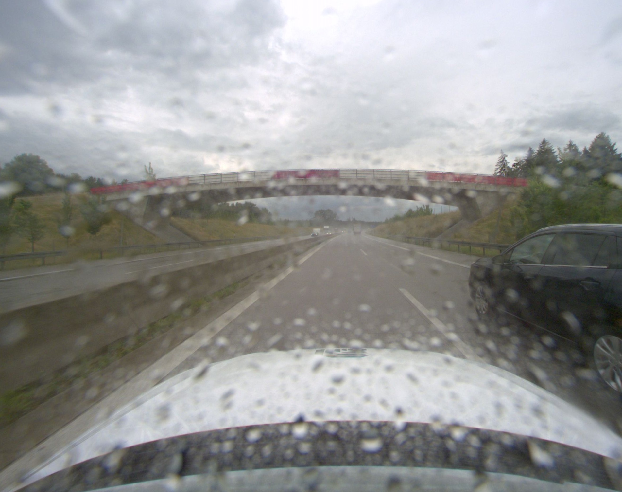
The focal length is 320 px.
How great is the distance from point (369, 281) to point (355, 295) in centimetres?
222

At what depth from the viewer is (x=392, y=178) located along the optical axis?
35429 mm

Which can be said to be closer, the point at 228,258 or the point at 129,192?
the point at 228,258

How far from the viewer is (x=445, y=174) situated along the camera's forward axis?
34.7 meters

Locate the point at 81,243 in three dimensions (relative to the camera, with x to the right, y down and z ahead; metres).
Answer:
(-19.40, -0.29, 28.86)

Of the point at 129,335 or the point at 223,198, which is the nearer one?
the point at 129,335

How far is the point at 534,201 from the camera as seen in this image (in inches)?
667

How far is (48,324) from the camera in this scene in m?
3.88

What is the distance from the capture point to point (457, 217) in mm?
43006

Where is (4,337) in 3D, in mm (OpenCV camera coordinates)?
(-2917, 855, 3353)

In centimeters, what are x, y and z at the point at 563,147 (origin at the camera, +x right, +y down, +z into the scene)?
(1380, -526, 1594)

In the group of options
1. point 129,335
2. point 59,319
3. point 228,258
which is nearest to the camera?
point 59,319

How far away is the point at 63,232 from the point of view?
82.3ft

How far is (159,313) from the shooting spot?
223 inches

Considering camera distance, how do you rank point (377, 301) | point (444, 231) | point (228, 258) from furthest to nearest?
point (444, 231), point (228, 258), point (377, 301)

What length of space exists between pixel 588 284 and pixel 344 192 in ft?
118

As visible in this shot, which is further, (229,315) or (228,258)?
(228,258)

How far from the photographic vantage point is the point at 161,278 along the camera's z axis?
20.0 ft

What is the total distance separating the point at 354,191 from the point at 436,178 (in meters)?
9.61

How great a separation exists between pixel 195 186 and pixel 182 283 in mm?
33657

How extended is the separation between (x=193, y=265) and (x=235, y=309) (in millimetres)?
1632

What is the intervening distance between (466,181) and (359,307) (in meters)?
34.0

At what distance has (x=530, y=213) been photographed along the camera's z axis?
57.8 feet
